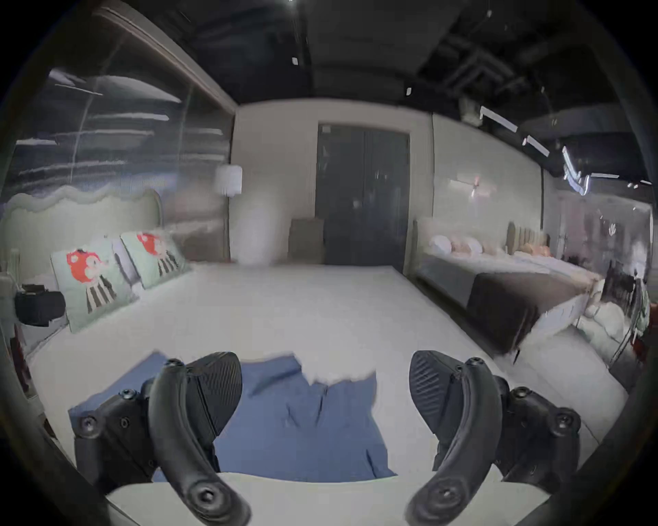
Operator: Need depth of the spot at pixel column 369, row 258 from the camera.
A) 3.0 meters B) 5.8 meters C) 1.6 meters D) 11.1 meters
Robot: A
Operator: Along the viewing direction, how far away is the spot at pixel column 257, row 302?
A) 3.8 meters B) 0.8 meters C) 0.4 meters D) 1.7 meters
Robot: B
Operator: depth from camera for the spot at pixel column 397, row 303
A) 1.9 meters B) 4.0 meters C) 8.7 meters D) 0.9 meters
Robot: D
